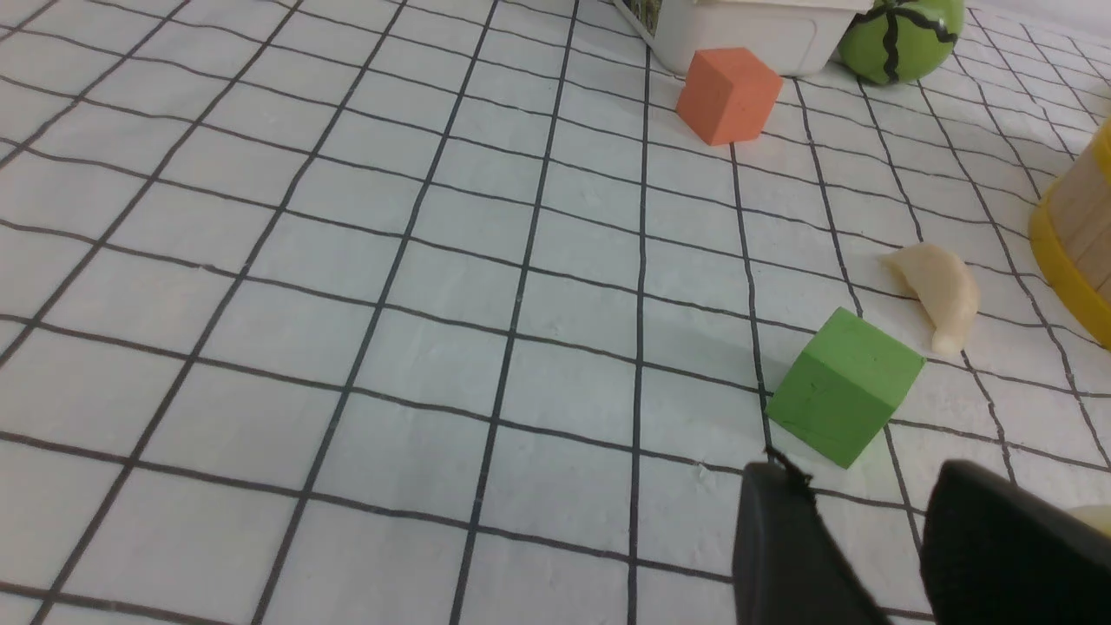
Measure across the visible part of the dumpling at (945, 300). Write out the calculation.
Actual size: about 5.1 cm
Endpoints: (914, 245), (967, 339)
Size in pixels = sqrt((967 - 914)^2 + (339 - 245)^2) = 108 px
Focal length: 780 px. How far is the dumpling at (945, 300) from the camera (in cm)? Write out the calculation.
Depth = focal length * actual size / size in pixels = 780 * 5.1 / 108 = 36.8 cm
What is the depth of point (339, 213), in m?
0.319
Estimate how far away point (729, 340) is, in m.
0.318
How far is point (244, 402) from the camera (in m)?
0.245
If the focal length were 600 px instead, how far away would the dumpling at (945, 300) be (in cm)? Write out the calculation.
Depth = focal length * actual size / size in pixels = 600 * 5.1 / 108 = 28.3 cm
